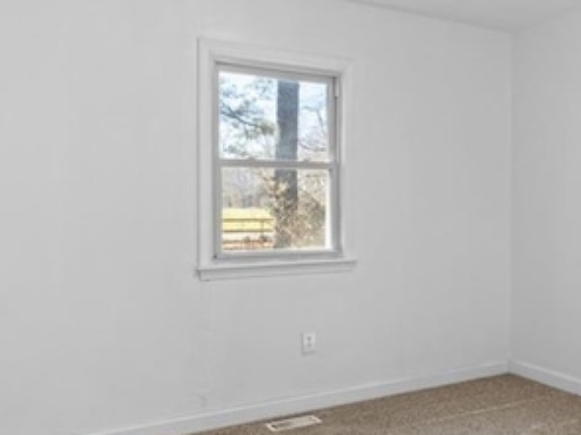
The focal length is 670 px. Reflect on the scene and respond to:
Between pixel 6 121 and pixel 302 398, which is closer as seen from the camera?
pixel 6 121

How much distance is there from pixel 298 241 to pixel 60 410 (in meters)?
1.50

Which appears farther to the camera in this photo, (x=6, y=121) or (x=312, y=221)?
(x=312, y=221)

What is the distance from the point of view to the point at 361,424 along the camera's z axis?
3.56 metres

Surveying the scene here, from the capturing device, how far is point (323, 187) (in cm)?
399

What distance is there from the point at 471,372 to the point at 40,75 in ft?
10.1

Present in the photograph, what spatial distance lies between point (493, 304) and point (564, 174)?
101 cm

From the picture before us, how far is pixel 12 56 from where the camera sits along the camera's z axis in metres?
3.16

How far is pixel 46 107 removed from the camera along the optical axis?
3.22 metres

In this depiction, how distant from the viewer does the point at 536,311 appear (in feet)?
14.0

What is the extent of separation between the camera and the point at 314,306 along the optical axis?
3.85 meters

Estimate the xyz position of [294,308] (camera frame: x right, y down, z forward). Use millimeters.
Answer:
(34, 511, 3795)

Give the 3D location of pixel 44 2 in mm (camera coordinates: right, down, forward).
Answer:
(-1102, -977, 3212)

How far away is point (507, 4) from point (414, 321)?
202 cm

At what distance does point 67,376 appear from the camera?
328cm

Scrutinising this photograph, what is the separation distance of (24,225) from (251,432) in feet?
4.88

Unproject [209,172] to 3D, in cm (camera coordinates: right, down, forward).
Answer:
(-41, -24, 359)

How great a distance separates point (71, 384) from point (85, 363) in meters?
0.11

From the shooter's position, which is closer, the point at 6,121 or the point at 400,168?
the point at 6,121

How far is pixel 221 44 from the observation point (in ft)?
11.8

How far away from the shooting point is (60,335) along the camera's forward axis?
3258mm
